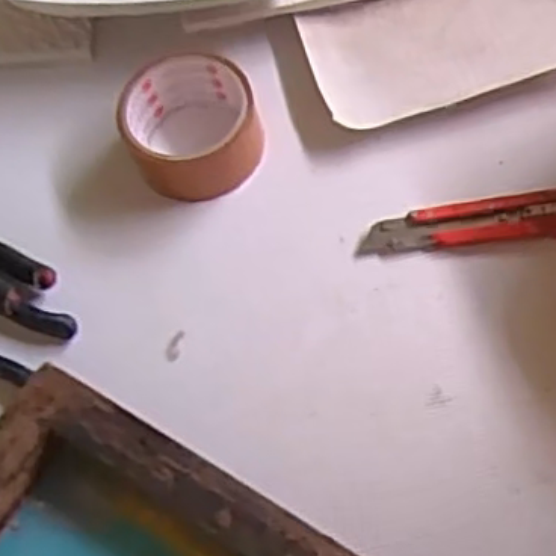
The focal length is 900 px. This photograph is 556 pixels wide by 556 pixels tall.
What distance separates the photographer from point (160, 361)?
1.868 feet

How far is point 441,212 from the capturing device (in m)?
0.567

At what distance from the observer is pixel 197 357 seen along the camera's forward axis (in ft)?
1.868

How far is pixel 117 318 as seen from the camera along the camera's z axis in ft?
1.892

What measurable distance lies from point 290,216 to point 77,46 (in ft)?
0.670

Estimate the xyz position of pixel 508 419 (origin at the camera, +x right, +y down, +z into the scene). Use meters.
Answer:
(0.136, 0.083, 0.522)

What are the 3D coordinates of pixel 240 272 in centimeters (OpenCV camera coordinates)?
(-2.3, -0.4, 58.3)

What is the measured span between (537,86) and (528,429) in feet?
0.751

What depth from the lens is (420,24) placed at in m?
0.620

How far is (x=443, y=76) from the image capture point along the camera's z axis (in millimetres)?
593

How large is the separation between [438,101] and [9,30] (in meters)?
0.314

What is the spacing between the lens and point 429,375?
54.2cm

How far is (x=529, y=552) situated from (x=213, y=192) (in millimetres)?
293

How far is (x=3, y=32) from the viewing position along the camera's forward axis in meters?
0.659

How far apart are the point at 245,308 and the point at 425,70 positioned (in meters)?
0.202

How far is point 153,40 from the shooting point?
642 millimetres

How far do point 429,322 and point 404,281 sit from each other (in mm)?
31

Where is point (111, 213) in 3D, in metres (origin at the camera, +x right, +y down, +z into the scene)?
(-0.109, -0.043, 0.604)
